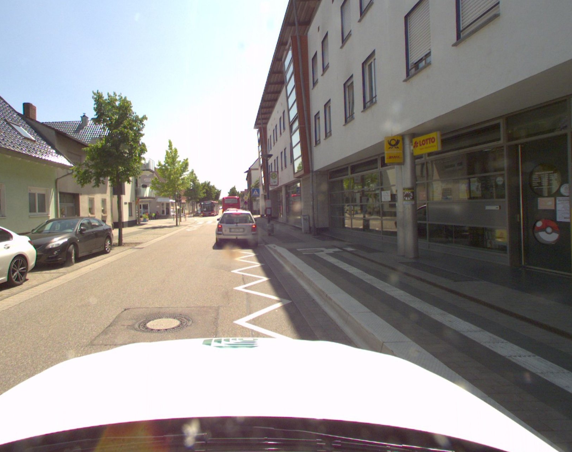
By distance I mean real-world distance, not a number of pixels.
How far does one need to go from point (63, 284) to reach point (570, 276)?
9307 mm

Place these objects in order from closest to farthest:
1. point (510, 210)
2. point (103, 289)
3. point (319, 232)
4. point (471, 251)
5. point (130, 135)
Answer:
point (103, 289)
point (510, 210)
point (471, 251)
point (130, 135)
point (319, 232)

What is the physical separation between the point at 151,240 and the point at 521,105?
1525 cm

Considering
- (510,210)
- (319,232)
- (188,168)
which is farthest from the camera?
(188,168)

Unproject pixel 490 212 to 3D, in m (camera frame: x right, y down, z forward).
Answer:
(4.26, -0.31, 8.30)

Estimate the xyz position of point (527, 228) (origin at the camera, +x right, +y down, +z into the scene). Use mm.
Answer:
(4610, 23, 7724)

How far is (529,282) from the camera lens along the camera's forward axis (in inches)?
254

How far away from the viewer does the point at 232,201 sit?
4694cm

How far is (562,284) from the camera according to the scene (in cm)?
632

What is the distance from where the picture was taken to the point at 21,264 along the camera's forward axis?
22.4 feet

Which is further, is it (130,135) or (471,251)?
(130,135)

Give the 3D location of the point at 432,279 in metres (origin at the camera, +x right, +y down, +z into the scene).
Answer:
(2.48, 0.91, 6.62)

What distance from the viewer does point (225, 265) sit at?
9043 millimetres

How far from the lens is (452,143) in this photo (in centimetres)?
948

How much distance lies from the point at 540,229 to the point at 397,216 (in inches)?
112

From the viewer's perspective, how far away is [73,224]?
38.8 ft

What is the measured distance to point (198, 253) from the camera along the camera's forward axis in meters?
11.5

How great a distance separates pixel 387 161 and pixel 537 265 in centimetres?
354

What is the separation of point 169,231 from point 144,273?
16.8m

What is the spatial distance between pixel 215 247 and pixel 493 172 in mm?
8968

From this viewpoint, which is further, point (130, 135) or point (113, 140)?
point (130, 135)

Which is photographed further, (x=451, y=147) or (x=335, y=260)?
(x=451, y=147)

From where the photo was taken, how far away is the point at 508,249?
312 inches
